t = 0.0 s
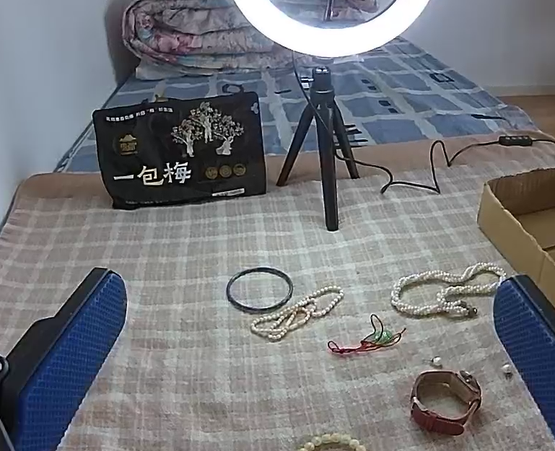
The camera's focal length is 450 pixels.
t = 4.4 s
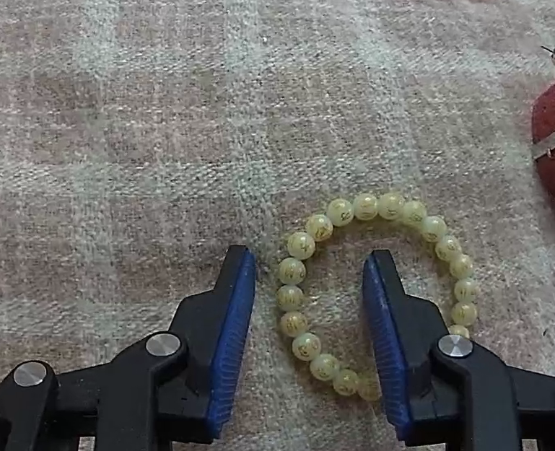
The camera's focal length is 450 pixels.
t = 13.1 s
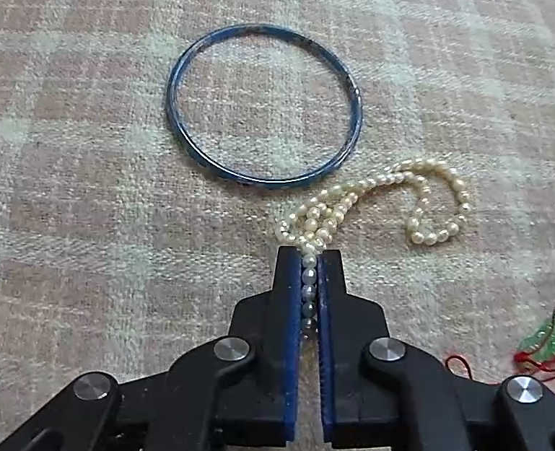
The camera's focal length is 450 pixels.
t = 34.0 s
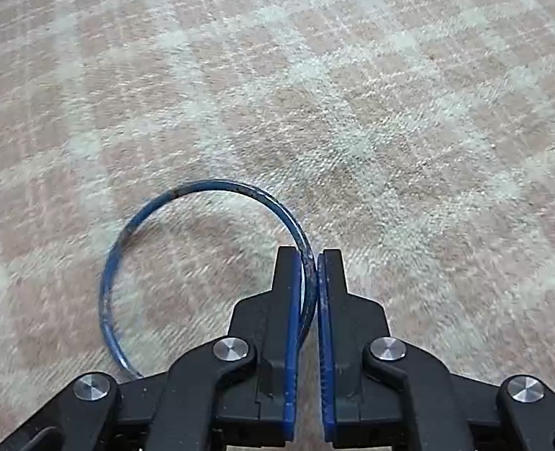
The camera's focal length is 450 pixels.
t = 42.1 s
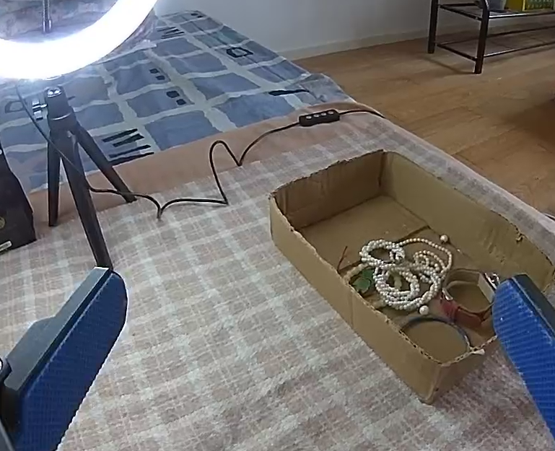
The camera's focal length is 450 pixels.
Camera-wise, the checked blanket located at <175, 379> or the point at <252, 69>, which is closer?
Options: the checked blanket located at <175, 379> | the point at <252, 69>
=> the checked blanket located at <175, 379>
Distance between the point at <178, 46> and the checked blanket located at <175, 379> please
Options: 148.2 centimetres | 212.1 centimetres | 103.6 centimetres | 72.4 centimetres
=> 103.6 centimetres
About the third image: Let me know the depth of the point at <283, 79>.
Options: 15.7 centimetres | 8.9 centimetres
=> 15.7 centimetres
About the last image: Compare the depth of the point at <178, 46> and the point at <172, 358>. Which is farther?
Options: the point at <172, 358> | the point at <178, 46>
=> the point at <178, 46>
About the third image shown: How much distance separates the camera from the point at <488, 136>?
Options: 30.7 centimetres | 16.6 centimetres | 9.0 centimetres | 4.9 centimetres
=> 16.6 centimetres
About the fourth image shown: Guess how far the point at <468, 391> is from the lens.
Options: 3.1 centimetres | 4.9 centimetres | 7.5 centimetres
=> 7.5 centimetres
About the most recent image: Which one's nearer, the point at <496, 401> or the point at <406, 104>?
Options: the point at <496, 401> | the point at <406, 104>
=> the point at <496, 401>
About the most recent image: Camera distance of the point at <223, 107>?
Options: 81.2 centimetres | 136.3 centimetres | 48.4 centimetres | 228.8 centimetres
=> 81.2 centimetres
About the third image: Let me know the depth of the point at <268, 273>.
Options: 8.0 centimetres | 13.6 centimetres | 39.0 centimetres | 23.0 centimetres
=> 13.6 centimetres
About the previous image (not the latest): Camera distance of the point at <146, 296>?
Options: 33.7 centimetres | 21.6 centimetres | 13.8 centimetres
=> 13.8 centimetres
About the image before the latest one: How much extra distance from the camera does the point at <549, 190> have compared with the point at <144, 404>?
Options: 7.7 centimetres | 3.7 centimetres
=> 7.7 centimetres
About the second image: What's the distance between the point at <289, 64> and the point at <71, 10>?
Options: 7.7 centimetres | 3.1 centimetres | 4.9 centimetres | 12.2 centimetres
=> 7.7 centimetres
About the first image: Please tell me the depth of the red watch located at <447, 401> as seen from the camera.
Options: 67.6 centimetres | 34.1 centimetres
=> 34.1 centimetres
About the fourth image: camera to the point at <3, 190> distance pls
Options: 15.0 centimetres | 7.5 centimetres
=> 15.0 centimetres
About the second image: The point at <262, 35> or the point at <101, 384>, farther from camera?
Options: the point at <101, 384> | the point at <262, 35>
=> the point at <262, 35>
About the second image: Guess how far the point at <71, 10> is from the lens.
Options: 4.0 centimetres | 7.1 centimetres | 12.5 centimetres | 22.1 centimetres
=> 12.5 centimetres
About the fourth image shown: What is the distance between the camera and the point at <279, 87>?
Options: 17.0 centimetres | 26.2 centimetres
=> 17.0 centimetres
